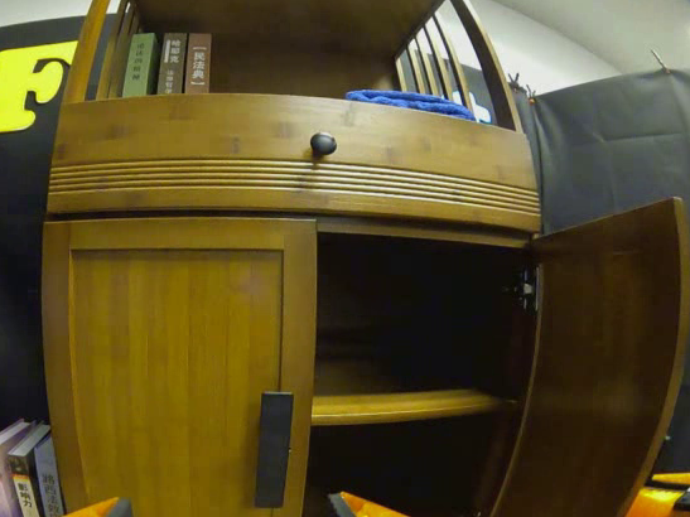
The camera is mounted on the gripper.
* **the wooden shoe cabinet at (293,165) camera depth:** 40.9 centimeters
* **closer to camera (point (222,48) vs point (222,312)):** Point (222,312)
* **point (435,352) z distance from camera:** 70.6 centimeters
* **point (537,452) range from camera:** 37.8 centimeters
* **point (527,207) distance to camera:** 46.8 centimeters
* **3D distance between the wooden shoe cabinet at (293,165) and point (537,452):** 44.7 centimeters
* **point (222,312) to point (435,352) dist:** 45.6 centimeters
